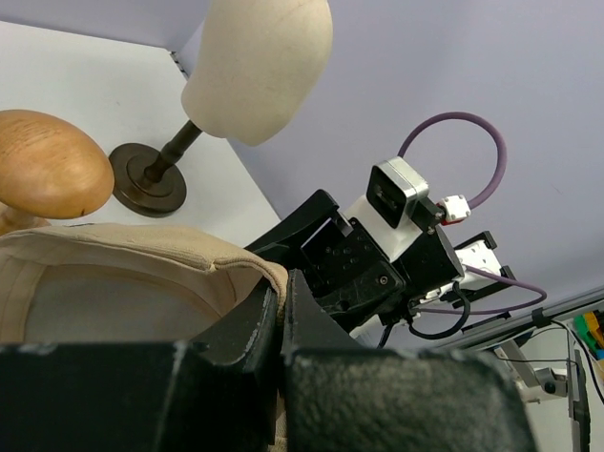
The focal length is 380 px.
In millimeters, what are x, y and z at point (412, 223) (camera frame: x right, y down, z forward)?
(85, -2, 287)

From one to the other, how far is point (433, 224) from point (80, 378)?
0.27m

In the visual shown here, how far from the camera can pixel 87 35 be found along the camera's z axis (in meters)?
0.79

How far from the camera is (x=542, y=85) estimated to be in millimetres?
717

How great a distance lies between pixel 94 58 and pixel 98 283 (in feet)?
2.59

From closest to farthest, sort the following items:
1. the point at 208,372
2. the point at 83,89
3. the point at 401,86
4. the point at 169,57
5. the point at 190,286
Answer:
the point at 208,372 < the point at 190,286 < the point at 83,89 < the point at 401,86 < the point at 169,57

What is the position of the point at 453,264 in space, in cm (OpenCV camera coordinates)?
(13.0, 3.3, 32.2)

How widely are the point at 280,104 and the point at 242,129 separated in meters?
0.07

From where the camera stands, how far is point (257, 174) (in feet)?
3.41

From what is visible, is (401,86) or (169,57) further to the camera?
(169,57)

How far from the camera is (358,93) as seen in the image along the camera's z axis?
0.87 m

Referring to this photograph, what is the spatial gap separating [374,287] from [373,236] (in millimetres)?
47

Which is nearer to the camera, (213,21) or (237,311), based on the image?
(237,311)

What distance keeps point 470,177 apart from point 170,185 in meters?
0.63

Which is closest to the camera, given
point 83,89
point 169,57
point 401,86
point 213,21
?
point 213,21

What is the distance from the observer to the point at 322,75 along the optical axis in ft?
2.92

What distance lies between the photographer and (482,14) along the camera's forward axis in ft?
2.38

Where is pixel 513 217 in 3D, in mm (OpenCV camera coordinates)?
(454, -17, 800)

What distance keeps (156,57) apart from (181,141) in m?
0.44

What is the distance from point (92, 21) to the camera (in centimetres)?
77.5

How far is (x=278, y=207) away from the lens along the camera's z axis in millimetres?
1040

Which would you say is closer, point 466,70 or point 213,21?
point 213,21

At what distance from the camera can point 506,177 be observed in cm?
78.6
